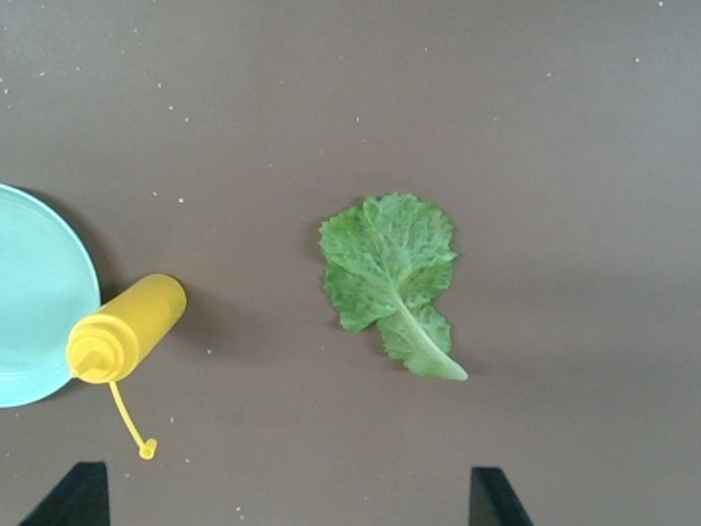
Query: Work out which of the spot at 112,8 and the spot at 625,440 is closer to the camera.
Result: The spot at 112,8.
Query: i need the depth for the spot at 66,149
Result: 509 mm.
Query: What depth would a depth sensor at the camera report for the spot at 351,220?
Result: 519 mm.
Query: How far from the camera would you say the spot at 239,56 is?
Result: 497 mm.
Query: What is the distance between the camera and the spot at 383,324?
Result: 529 mm.
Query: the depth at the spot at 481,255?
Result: 534 mm.
